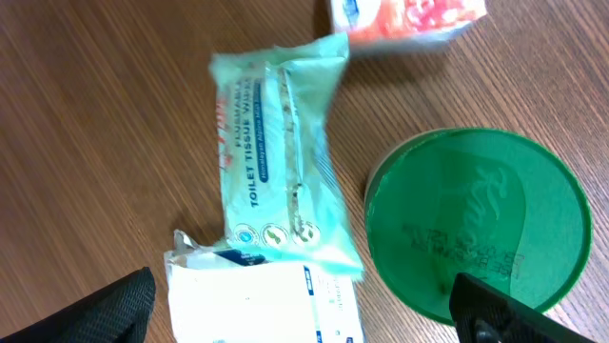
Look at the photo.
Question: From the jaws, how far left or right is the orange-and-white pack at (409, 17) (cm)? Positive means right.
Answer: 5.4

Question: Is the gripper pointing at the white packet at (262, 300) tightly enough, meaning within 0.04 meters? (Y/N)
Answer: N.

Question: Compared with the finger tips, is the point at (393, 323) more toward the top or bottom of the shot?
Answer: Bottom.

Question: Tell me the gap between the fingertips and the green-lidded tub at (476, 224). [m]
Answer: 0.057

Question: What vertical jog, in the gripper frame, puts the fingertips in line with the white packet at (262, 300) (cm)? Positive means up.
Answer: -8.0

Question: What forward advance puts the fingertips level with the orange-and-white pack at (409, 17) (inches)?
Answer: 4.0

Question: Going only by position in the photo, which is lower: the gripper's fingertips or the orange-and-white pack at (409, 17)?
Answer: The gripper's fingertips.

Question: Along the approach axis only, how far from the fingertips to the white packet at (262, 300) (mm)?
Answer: 67

